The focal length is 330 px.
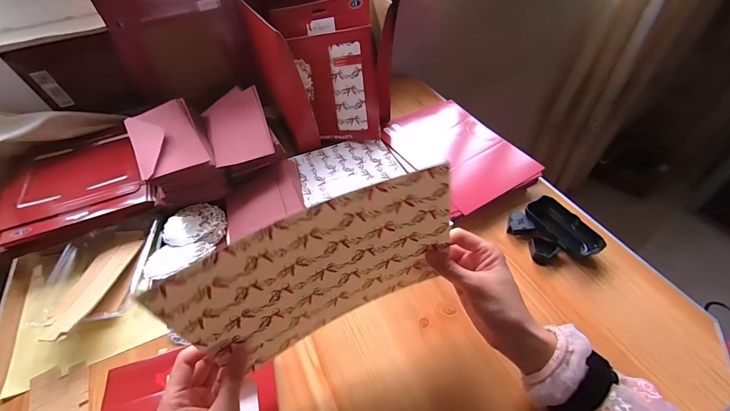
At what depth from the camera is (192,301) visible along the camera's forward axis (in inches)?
10.40

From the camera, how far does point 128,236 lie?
1.761ft

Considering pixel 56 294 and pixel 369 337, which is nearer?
pixel 369 337

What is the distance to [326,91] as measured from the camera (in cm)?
60.9

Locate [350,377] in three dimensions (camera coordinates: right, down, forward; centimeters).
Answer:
(-1.7, 20.1, 38.9)

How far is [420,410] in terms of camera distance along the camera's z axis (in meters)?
0.361

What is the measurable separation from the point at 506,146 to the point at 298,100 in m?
0.376

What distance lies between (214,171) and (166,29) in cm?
31.5

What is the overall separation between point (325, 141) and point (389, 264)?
35.7cm

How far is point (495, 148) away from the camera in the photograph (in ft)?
1.998

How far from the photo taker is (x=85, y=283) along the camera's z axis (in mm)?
467

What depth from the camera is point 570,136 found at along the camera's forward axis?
1.321m

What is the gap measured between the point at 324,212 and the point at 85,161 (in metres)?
0.625

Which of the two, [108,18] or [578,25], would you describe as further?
[578,25]

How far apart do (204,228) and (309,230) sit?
0.309m

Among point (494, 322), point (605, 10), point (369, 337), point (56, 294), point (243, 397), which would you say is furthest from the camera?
point (605, 10)

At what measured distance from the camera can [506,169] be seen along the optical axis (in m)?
0.578

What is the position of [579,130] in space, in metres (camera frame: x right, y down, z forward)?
(0.838, -0.292, 1.299)

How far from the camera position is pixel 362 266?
1.107ft

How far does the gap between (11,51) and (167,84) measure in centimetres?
22.4

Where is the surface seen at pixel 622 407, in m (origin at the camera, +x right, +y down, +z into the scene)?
(0.220, 0.173, 0.285)

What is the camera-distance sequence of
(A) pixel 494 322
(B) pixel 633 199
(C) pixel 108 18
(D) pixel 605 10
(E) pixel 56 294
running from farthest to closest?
1. (B) pixel 633 199
2. (D) pixel 605 10
3. (C) pixel 108 18
4. (E) pixel 56 294
5. (A) pixel 494 322
